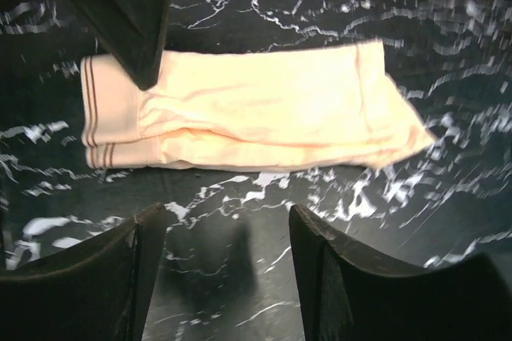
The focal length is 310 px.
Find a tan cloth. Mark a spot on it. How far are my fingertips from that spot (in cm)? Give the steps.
Where the fingertips would meet: pixel (226, 210), depth ≈ 14.9 cm
Tan cloth: pixel (276, 111), depth ≈ 22.0 cm
Forward = object depth - fingertip depth = 22.0 - 14.9 = 7.1 cm
Right of the fingertips ≈ 3.2 cm
Down from the fingertips ≈ -6.2 cm
Distance = sqrt(forward^2 + right^2 + down^2) = sqrt(7.1^2 + 3.2^2 + (-6.2)^2) = 10.0 cm
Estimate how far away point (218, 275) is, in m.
0.207
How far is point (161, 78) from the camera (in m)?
0.213
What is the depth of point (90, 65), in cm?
20.1
